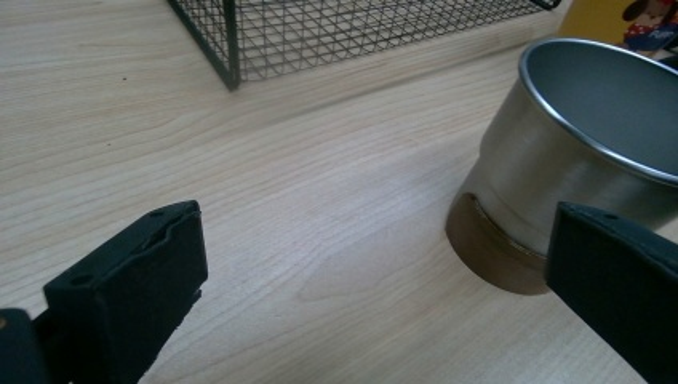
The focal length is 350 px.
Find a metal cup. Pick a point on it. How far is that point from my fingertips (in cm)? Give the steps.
Where the fingertips would meet: at (368, 215), depth ≈ 11.4 cm
Metal cup: at (576, 151), depth ≈ 10.2 cm
Forward = object depth − fingertip depth = 10.2 − 11.4 = -1.2 cm
Right of the fingertips ≈ 6.1 cm
Down from the fingertips ≈ -2.0 cm
Total distance = √(forward² + right² + down²) = √((-1.2)² + 6.1² + (-2.0)²) = 6.5 cm
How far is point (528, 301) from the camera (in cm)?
16.0
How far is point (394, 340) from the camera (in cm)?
14.2
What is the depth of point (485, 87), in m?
0.266
